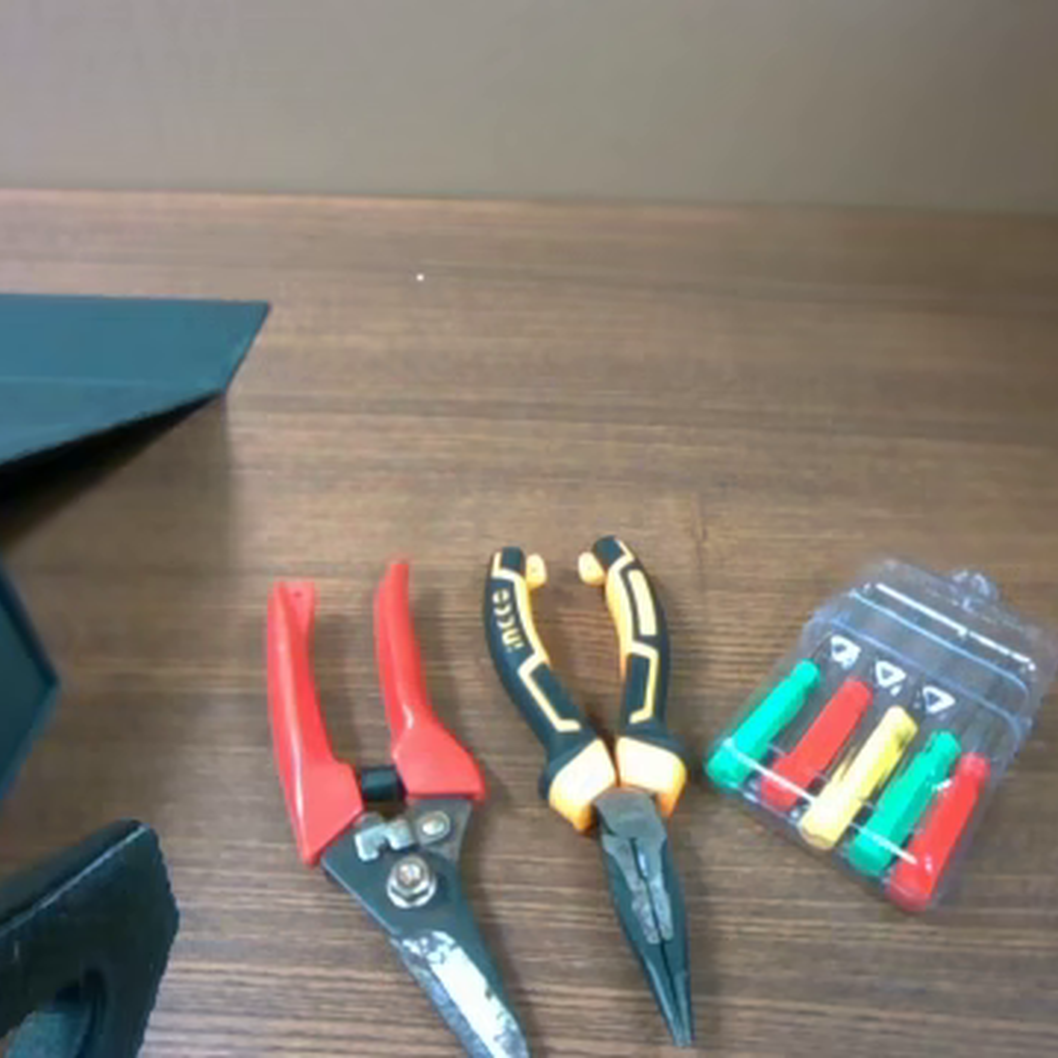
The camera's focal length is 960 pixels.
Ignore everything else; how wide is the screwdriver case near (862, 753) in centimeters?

~7.2 cm.

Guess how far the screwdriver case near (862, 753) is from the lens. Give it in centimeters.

~27.7 cm.

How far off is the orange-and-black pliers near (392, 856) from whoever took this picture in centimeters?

~24.3 cm.

